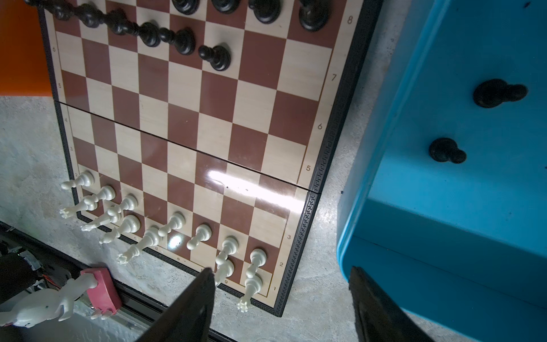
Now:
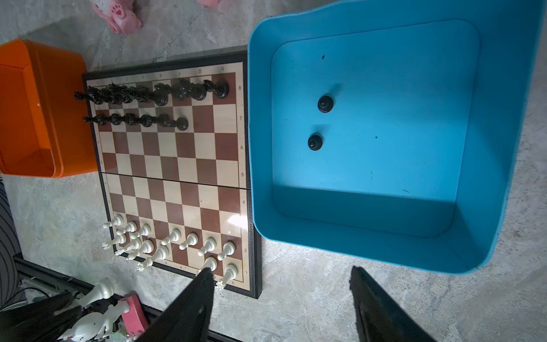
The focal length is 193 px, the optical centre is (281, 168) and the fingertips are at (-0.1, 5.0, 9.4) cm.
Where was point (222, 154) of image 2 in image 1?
[282, 128]
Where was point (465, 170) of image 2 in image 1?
out of view
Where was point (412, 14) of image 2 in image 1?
out of view
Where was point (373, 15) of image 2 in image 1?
out of view
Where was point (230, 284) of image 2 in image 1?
[251, 297]
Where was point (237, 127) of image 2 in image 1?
[322, 91]
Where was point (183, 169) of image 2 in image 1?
[205, 134]
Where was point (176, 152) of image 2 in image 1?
[198, 105]
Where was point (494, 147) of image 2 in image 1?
out of view
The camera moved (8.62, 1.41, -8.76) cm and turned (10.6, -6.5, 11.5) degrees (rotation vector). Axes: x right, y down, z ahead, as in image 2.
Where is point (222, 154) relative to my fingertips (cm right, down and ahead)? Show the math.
In image 1: (282, 128)
Lens distortion: small
Corrected for the turn = (282, 128) rotated by (-10.6, 6.5, -11.5) degrees = (299, 162)
Disparity in x = 299 − 222 = 77 px
Pixels from centre = 299 − 281 = 18 px
Depth = (focal length × move right − pixels from centre × move ahead) / disparity = (193 × 8.62 − 18 × (-8.76)) / 77 = (1663.66 − (-157.68)) / 77 = 1821.34 / 77 = 23.7 cm
Right of the camera = (x − centre x) × depth / focal length = (222 − 281) × 23.7 / 193 = -7.2 cm
Down from the camera = (y − centre y) × depth / focal length = (154 − 168) × 23.7 / 193 = -1.7 cm
From the fingertips = (right, down, depth) − fingertips = (-7.2, -1.7, 23.7) − (-0.1, 5.0, 9.4) = (-7.1, -6.7, 14.3) cm
Would the fingertips close on that exact spot? no
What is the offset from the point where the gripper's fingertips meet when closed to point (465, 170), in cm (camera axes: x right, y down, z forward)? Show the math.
In image 1: out of view, so can't triangulate
Estimated depth ≈ 16.7 cm
Right of the camera = (x − centre x) × depth / focal length = (465 − 281) × 16.7 / 193 = 15.9 cm
Down from the camera = (y − centre y) × depth / focal length = (170 − 168) × 16.7 / 193 = 0.2 cm
From the fingertips = (right, down, depth) − fingertips = (15.9, 0.2, 16.7) − (-0.1, 5.0, 9.4) = (16.0, -4.8, 7.3) cm
Would the fingertips close on that exact spot? no
